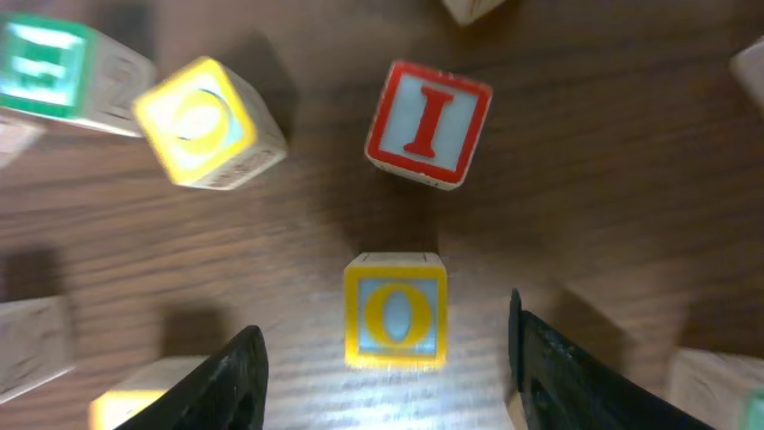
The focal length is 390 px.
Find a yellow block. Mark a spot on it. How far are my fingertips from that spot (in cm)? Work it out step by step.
Where the fingertips would meet: at (377, 355), depth ~ 9.5 cm
Yellow block: at (396, 290), depth ~ 11.0 cm
Ahead = object depth - fingertip depth = 11.0 - 9.5 = 1.5 cm
Right of the fingertips ~ 0.6 cm
Down from the fingertips ~ -1.3 cm
Total distance = sqrt(ahead**2 + right**2 + down**2) = sqrt(1.5**2 + 0.6**2 + (-1.3)**2) = 2.1 cm
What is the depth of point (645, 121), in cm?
13.4
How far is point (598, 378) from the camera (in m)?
0.06
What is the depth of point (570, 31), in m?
0.14
